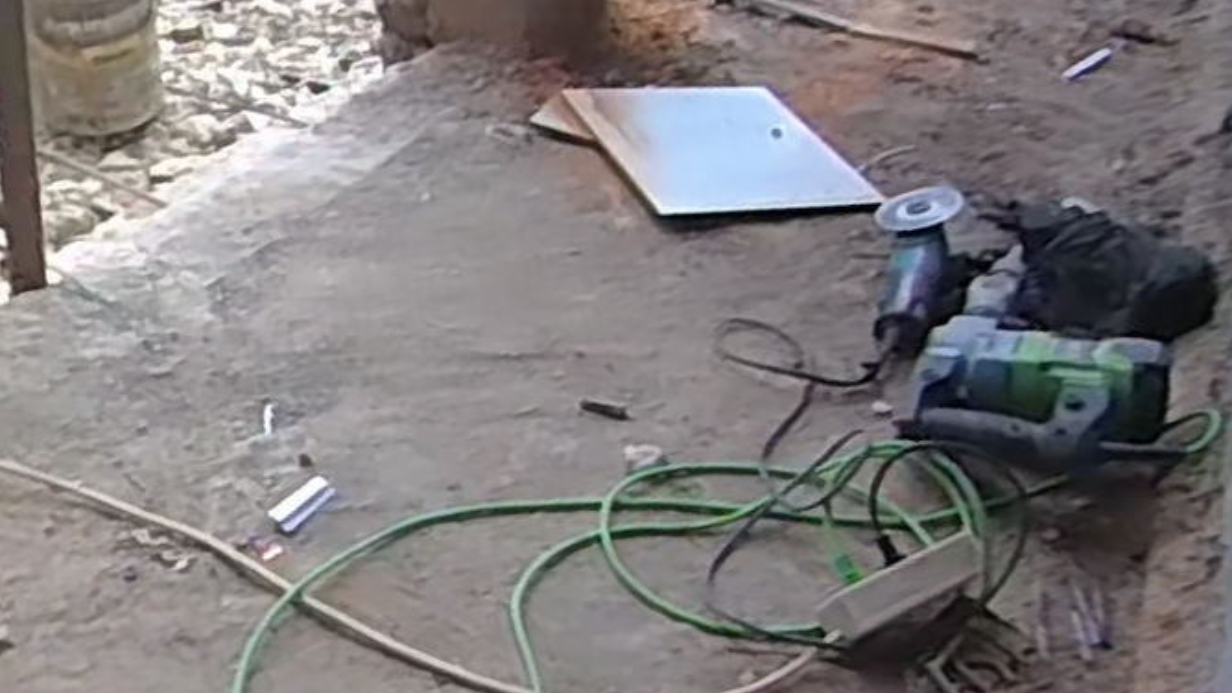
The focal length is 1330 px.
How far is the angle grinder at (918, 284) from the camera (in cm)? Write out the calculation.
Opposite edges: (913, 189), (912, 357)
Real span ≈ 21.0 cm
Span in the image = √((913 − 912)² + (357 − 189)²) = 168 px
Distance = focal length × real span ÷ span in the image = 1330 × 21.0 ÷ 168 = 166.2 cm
